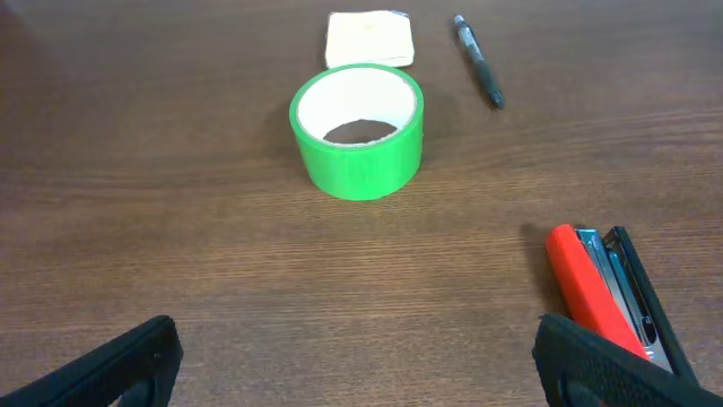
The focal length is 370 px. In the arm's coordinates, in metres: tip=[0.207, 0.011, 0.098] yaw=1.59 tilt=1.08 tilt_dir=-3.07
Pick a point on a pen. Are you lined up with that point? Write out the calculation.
Pen: pixel (488, 80)
Spot straight below the gripper: (383, 398)
Offset right in the picture ~ 0.095 m
Offset up in the picture ~ 0.235 m
Picture right, in the arm's axes = (cos(yaw), sin(yaw)) = (cos(1.59), sin(1.59)) = (-0.019, 1.000)
Picture up, in the arm's axes = (-sin(yaw), cos(yaw)) = (-1.000, -0.019)
Move = offset right * picture right + offset up * picture up = 0.095 * (-0.019, 1.000) + 0.235 * (-1.000, -0.019) = (-0.237, 0.091) m
New position = tip + move = (0.207, 0.011) + (-0.237, 0.091) = (-0.030, 0.102) m
Distance to move = sqrt((-0.237)**2 + 0.091**2) = 0.254 m
Lined up (within 0.02 m)? 0.254 >= 0.02, so no
